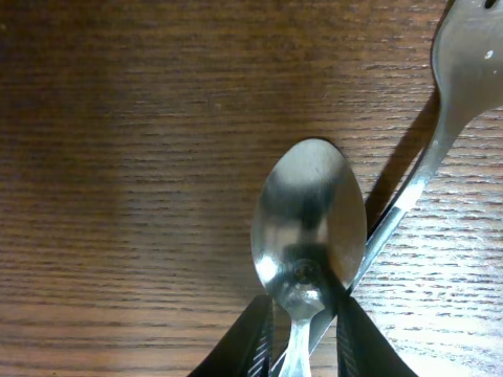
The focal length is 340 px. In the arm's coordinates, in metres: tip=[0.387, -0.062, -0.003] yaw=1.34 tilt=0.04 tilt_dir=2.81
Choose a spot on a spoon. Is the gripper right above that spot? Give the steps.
Spoon: at (309, 219)
Where the gripper would land: (300, 311)
Error right in the picture ~ 0.002 m
Error up in the picture ~ 0.027 m
Picture right, in the arm's axes = (cos(yaw), sin(yaw)) = (cos(1.34), sin(1.34)) = (0.229, 0.973)
Picture up, in the arm's axes = (-sin(yaw), cos(yaw)) = (-0.973, 0.229)
Move = error right * picture right + error up * picture up = 0.002 * (0.229, 0.973) + 0.027 * (-0.973, 0.229) = (-0.026, 0.008) m
Target = tip + move = (0.387, -0.062) + (-0.026, 0.008) = (0.361, -0.054) m
Length of the move = sqrt((-0.026)**2 + 0.008**2) = 0.027 m
Lined up (within 0.02 m)? 0.027 >= 0.02, so no
